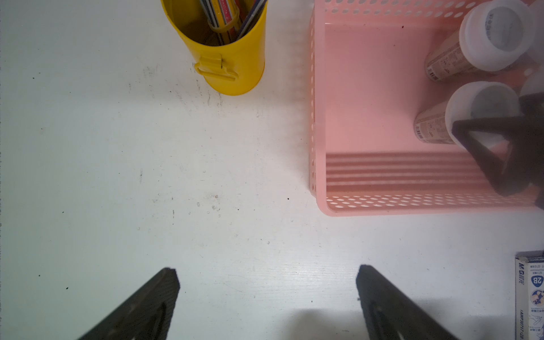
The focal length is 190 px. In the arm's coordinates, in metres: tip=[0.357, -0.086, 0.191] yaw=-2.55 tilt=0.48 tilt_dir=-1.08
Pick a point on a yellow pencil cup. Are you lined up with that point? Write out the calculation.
Yellow pencil cup: at (231, 65)
Spot straight below the gripper: (262, 206)
Offset right in the picture ≈ -0.032 m
Offset up in the picture ≈ 0.144 m
Picture right, in the arm's axes = (cos(yaw), sin(yaw)) = (cos(-2.55), sin(-2.55)) = (-0.830, -0.558)
Picture up, in the arm's axes = (-sin(yaw), cos(yaw)) = (0.558, -0.830)
Move = offset right × picture right + offset up × picture up = -0.032 × (-0.830, -0.558) + 0.144 × (0.558, -0.830) = (0.107, -0.102) m
Target = tip + move = (0.357, -0.086) + (0.107, -0.102) = (0.464, -0.188) m
Length of the move = √(0.107² + (-0.102)²) = 0.148 m
Lined up (within 0.02 m)? 0.148 ≥ 0.02, so no
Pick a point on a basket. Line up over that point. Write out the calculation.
Basket: at (376, 172)
Spot straight below the gripper: (262, 206)
Offset right in the picture ≈ 0.168 m
Offset up in the picture ≈ 0.045 m
Picture right, in the arm's axes = (cos(yaw), sin(yaw)) = (cos(-2.55), sin(-2.55)) = (-0.830, -0.558)
Picture up, in the arm's axes = (-sin(yaw), cos(yaw)) = (0.558, -0.830)
Move = offset right × picture right + offset up × picture up = 0.168 × (-0.830, -0.558) + 0.045 × (0.558, -0.830) = (-0.114, -0.131) m
Target = tip + move = (0.357, -0.086) + (-0.114, -0.131) = (0.243, -0.217) m
Length of the move = √((-0.114)² + (-0.131)²) = 0.174 m
Lined up before the move (within 0.02 m)? 0.174 ≥ 0.02, so no
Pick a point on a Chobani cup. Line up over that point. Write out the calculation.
Chobani cup: at (482, 99)
Spot straight below the gripper: (262, 206)
Offset right in the picture ≈ 0.237 m
Offset up in the picture ≈ 0.120 m
Picture right, in the arm's axes = (cos(yaw), sin(yaw)) = (cos(-2.55), sin(-2.55)) = (-0.830, -0.558)
Picture up, in the arm's axes = (-sin(yaw), cos(yaw)) = (0.558, -0.830)
Move = offset right × picture right + offset up × picture up = 0.237 × (-0.830, -0.558) + 0.120 × (0.558, -0.830) = (-0.130, -0.232) m
Target = tip + move = (0.357, -0.086) + (-0.130, -0.232) = (0.227, -0.318) m
Length of the move = √((-0.130)² + (-0.232)²) = 0.266 m
Lined up before the move (within 0.02 m)? 0.266 ≥ 0.02, so no
